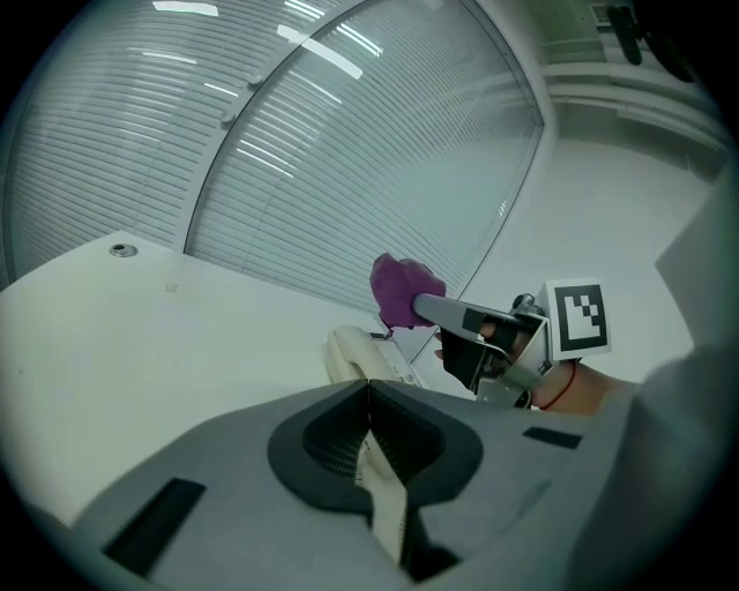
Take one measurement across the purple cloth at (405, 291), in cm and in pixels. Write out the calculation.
True size ≈ 8.0 cm
Edges: (397, 325), (414, 259)
Apparent size = sqrt((414 - 397)^2 + (325 - 259)^2) = 68 px
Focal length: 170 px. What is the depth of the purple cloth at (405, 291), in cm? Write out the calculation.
Distance from the camera = focal length * true size / apparent size = 170 * 8.0 / 68 = 20.0 cm
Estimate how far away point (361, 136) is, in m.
0.373
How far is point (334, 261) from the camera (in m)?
0.520
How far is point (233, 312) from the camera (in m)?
0.268
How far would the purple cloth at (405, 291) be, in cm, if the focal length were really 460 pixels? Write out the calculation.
Distance from the camera = focal length * true size / apparent size = 460 * 8.0 / 68 = 54.1 cm
